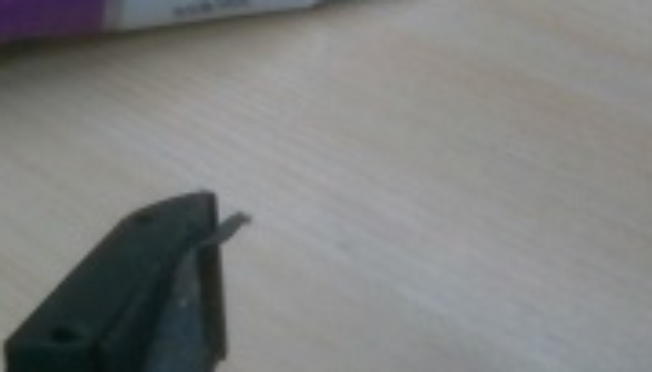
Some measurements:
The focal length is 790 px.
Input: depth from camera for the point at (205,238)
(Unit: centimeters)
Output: Its depth is about 9.1 cm.
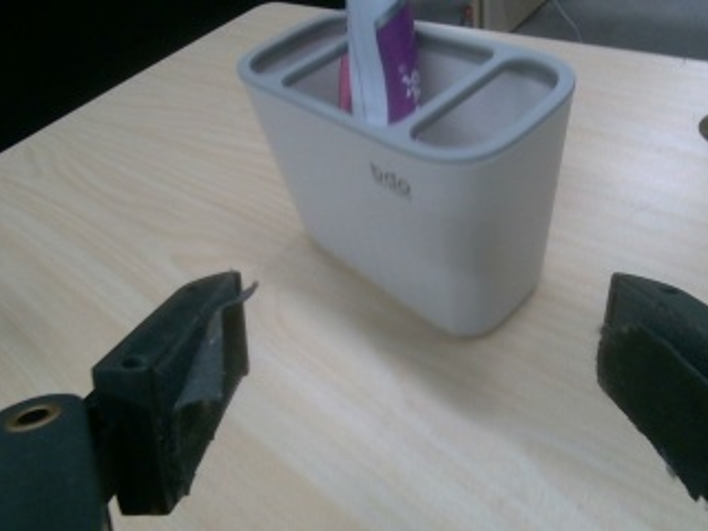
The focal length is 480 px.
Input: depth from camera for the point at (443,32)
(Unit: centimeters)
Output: Its depth is about 21.6 cm.
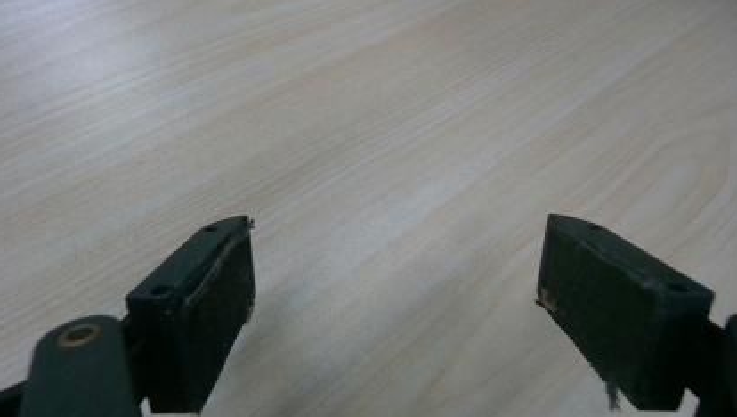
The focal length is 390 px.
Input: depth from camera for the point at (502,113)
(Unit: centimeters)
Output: Its depth is about 16.5 cm.
